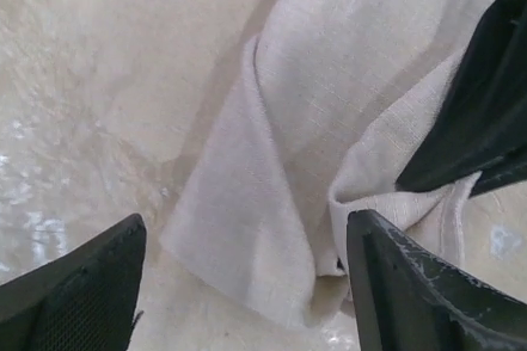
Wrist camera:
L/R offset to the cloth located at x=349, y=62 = Right: 3.8 cm.
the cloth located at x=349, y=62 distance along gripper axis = 9.6 cm.
